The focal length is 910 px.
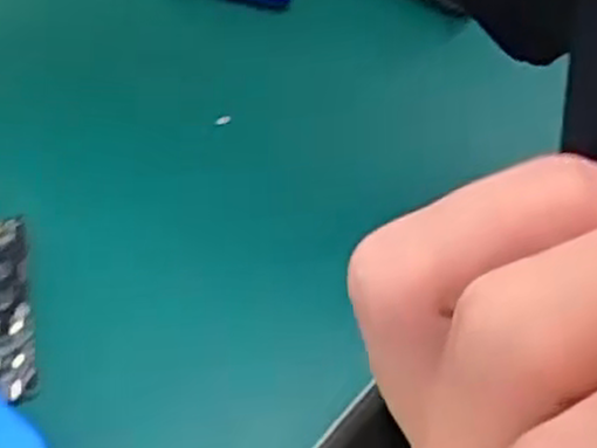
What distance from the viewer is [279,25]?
0.543 m

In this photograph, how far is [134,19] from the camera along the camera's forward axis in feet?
1.765

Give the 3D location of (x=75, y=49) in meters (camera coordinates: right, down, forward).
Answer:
(-0.135, -0.105, 0.545)

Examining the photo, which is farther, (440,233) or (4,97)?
(4,97)

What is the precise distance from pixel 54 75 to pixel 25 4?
0.148 ft

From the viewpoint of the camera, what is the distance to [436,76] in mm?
545

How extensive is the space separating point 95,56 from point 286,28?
0.385ft

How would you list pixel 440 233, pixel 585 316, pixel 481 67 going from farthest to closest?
1. pixel 481 67
2. pixel 440 233
3. pixel 585 316

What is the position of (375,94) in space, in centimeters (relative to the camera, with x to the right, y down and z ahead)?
(4.7, -8.0, 55.8)

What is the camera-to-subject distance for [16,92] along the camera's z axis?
546 mm

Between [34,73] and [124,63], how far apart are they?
54 mm

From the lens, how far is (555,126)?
20.90 inches

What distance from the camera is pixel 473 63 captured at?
533mm

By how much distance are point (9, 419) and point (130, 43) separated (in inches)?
10.33

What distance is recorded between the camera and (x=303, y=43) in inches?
21.55

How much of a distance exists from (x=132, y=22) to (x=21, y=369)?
0.765 ft

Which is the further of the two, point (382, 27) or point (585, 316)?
point (382, 27)

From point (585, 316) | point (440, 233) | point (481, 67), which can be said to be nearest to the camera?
point (585, 316)

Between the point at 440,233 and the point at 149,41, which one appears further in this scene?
the point at 149,41

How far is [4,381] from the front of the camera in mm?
393

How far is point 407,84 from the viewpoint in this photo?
1.810 ft

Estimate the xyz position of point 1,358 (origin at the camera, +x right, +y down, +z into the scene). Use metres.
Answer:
(-0.128, 0.058, 0.398)
